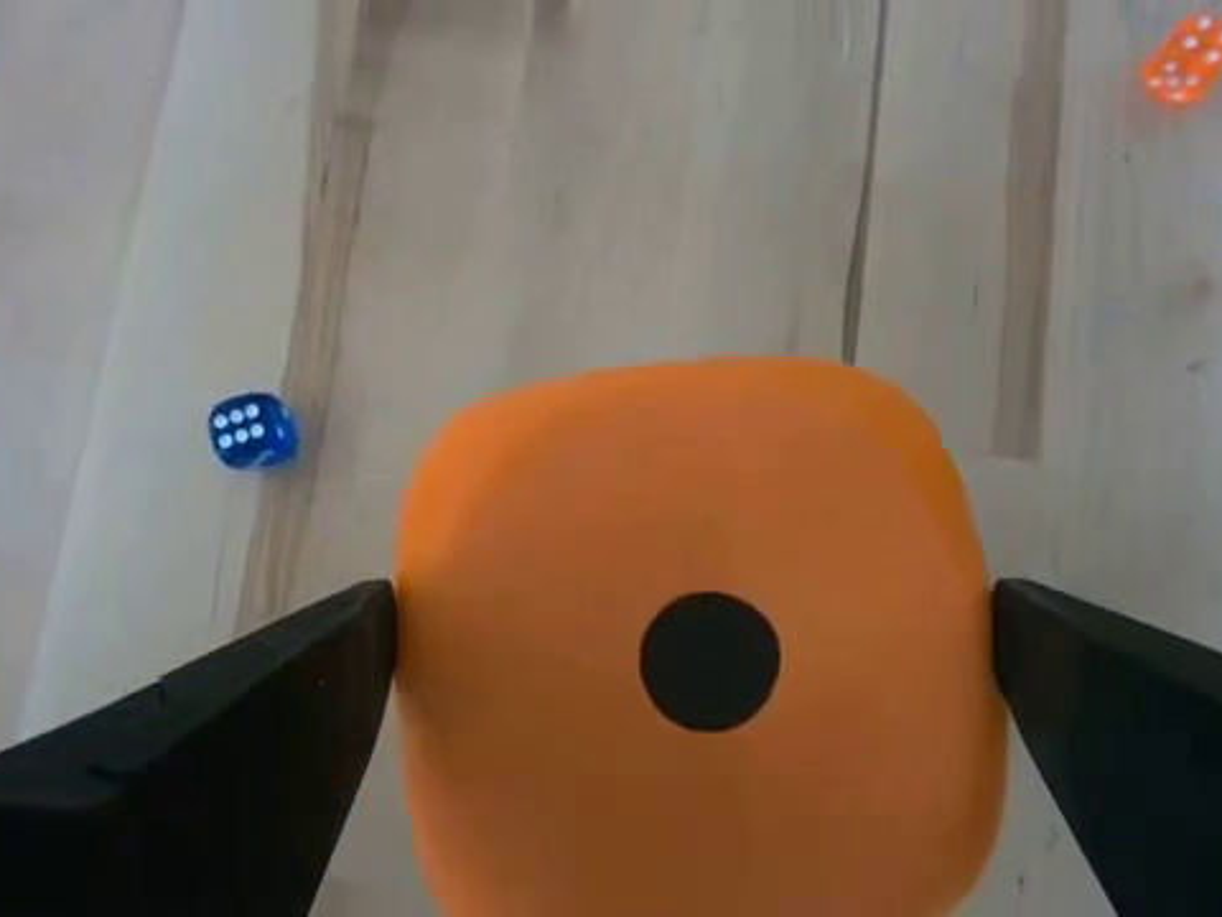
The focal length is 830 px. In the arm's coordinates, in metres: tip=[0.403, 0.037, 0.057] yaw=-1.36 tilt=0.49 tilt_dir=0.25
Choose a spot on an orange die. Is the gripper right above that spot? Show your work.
Orange die: at (1195, 54)
Spot straight below the gripper: (699, 609)
Offset right in the image ≈ 0.121 m
Offset up in the image ≈ 0.124 m
Image right, in the arm's axes = (cos(yaw), sin(yaw)) = (cos(-1.36), sin(-1.36)) = (0.209, -0.978)
Image up, in the arm's axes = (-sin(yaw), cos(yaw)) = (0.978, 0.209)
Move = offset right * image right + offset up * image up = 0.121 * (0.209, -0.978) + 0.124 * (0.978, 0.209) = (0.147, -0.092) m
New position = tip + move = (0.403, 0.037) + (0.147, -0.092) = (0.550, -0.055) m
Distance to move = sqrt(0.147^2 + (-0.092)^2) = 0.173 m
Lined up (within 0.02 m)? 0.173 >= 0.02, so no
